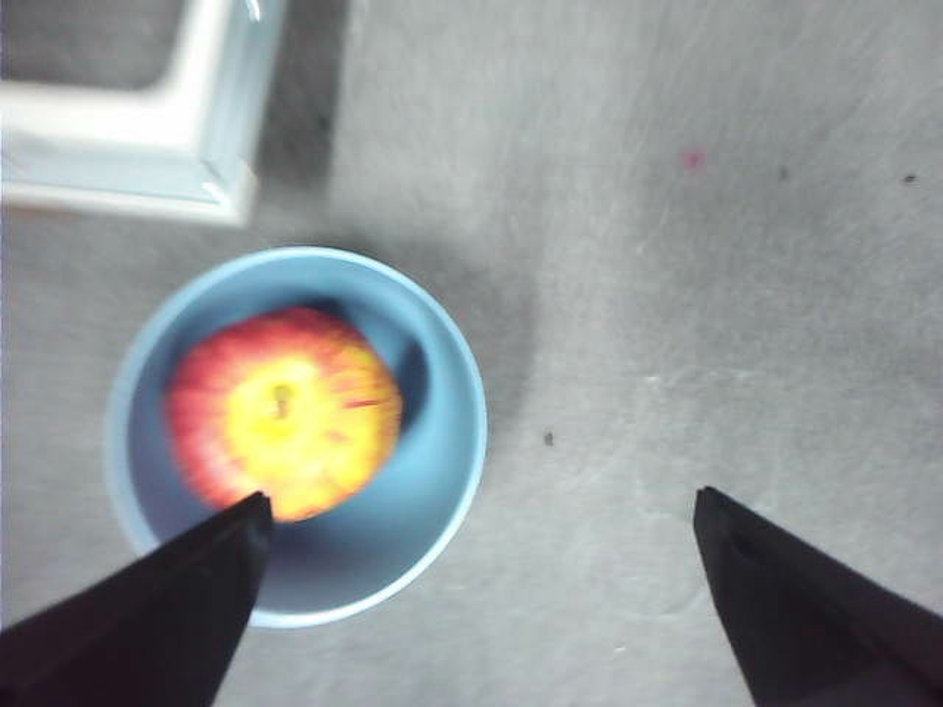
Query: do i go right to grab the apple located at (288,411)? Reply YES or NO.
Result: NO
Query: If the hand keeps moving straight where it points, how far until the fingertips are level with the blue bowl located at (429,532) (millimeters)? No need to be exact.
Result: 73 millimetres
Query: Test item: indicate whether the blue bowl located at (429,532) is located left or right of the gripper.
Result: Left
Query: wrist cam says up or down from the gripper's centerline for the blue bowl located at (429,532)?
Result: Down
